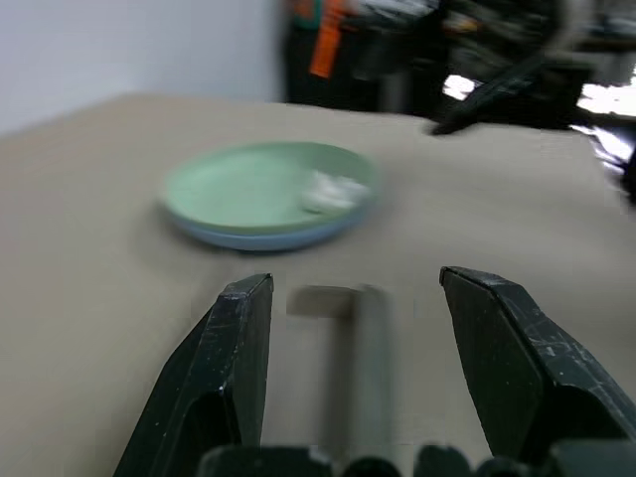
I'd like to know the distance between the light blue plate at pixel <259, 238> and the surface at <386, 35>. 162 mm.
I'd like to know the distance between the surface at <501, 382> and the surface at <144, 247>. 303 mm.
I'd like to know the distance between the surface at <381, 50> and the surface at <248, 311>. 238 mm.
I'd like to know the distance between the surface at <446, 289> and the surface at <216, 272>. 215 mm.
